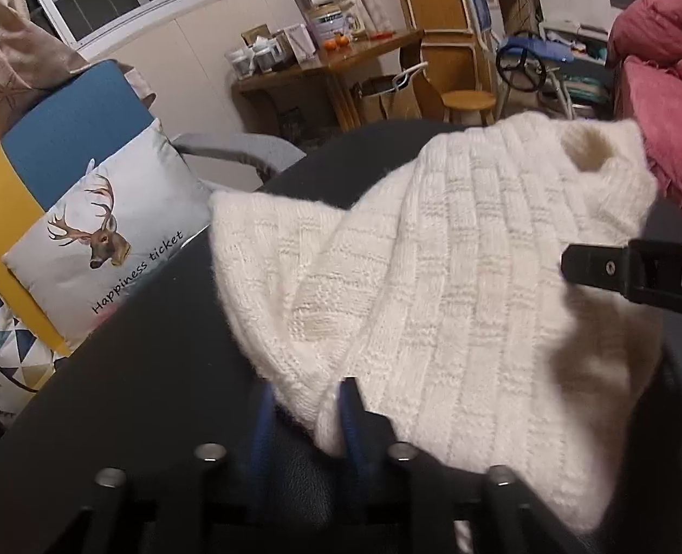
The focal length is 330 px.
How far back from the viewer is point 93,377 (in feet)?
0.864

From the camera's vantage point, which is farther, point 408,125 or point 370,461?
point 408,125

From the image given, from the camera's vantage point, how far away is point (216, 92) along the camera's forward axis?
103.7 centimetres

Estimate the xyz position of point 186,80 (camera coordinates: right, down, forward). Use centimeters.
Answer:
(-52.1, -71.8, 94.0)

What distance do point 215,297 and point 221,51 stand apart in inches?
45.28

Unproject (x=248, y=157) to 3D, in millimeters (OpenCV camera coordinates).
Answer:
(-156, -212, 542)

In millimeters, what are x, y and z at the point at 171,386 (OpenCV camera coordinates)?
(-136, 88, 233)

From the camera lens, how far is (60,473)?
0.192 metres

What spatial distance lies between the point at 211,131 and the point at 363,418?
4.100 ft

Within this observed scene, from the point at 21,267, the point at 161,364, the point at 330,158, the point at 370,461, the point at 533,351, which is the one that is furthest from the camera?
the point at 21,267

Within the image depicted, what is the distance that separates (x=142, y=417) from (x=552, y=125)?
1.349 feet

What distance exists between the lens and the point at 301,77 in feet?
2.653

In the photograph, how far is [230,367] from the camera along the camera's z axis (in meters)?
0.233

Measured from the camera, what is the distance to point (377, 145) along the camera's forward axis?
0.398 meters

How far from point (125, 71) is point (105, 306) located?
718 mm

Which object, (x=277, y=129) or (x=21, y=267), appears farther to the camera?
(x=277, y=129)

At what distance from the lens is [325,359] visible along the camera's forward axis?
0.505ft

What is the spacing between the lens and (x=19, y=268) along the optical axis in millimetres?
496

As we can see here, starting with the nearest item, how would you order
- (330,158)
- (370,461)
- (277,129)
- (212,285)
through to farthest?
(370,461), (212,285), (330,158), (277,129)

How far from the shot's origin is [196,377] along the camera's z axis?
235 mm

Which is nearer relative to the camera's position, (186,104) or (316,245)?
(316,245)

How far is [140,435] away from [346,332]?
19.4cm

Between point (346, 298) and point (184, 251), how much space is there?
0.874 ft
